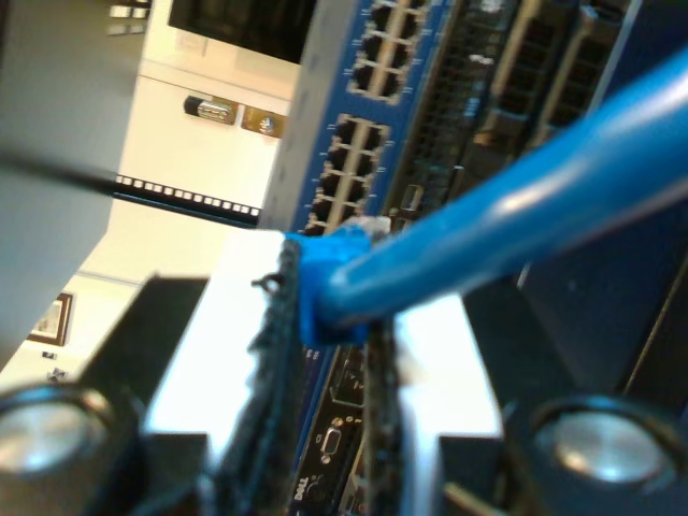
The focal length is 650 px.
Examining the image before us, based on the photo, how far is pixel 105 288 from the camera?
355.7 centimetres

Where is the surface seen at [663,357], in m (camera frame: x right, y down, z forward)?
(0.201, 0.066, 0.426)

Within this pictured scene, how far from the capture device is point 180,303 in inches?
3.41

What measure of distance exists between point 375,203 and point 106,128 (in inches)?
14.19

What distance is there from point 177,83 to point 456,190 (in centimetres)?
367.5

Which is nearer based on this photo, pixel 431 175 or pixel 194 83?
pixel 431 175

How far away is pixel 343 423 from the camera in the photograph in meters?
0.386

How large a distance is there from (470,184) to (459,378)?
0.290 m

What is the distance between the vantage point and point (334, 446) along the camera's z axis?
0.390 m

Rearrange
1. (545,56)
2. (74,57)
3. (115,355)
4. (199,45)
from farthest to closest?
(199,45), (74,57), (545,56), (115,355)

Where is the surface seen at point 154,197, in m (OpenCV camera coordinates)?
(-0.335, -0.099, 1.113)

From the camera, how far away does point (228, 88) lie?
3.802 metres

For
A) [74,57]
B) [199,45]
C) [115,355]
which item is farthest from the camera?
[199,45]

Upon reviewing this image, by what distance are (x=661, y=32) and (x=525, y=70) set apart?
3.67 inches

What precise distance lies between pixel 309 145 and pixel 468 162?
3.48 inches

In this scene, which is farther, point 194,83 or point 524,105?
point 194,83

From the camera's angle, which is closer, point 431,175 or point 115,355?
point 115,355

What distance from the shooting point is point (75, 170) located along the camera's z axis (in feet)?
1.731

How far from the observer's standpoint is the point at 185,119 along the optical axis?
380.9 centimetres

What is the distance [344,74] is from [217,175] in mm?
3505

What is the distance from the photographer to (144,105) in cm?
374.5

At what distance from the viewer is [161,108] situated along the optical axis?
3.775 metres

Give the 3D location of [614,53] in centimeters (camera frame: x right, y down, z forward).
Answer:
(13.5, -10.4, 33.9)
